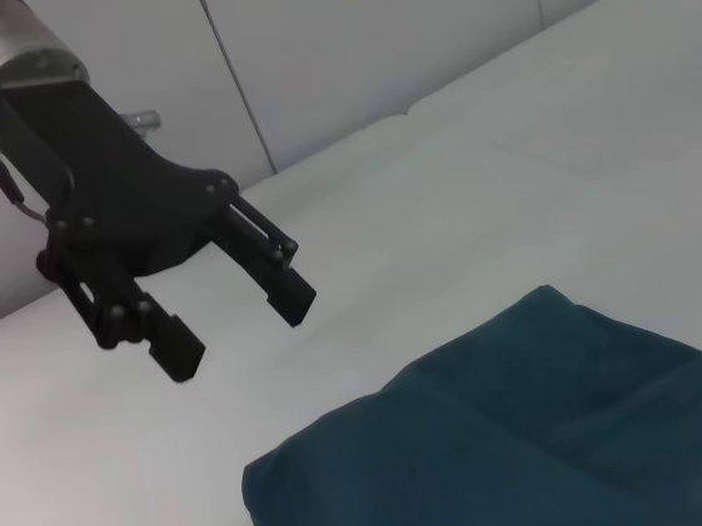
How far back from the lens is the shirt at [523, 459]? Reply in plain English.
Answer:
The shirt at [523, 459] sits about 388 mm away.
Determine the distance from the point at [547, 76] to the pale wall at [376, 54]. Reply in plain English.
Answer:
Somewhere around 192 mm.
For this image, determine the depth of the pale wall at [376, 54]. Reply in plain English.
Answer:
Depth: 858 mm.
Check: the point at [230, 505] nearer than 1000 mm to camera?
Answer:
Yes.
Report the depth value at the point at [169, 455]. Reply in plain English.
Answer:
Its depth is about 492 mm.
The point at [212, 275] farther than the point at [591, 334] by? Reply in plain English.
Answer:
The gap is 242 mm.
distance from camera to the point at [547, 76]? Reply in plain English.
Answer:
Its depth is about 795 mm.
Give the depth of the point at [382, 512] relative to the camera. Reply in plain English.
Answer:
It's roughly 392 mm from the lens.
